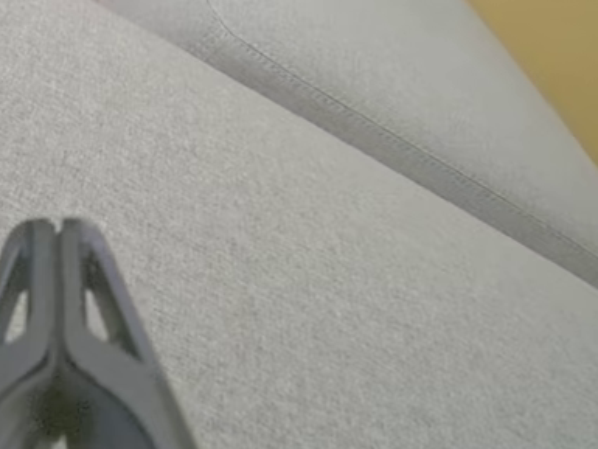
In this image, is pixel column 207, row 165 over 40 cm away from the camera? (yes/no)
No
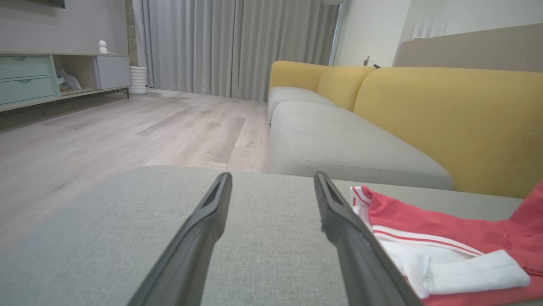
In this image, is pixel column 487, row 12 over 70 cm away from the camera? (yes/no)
Yes
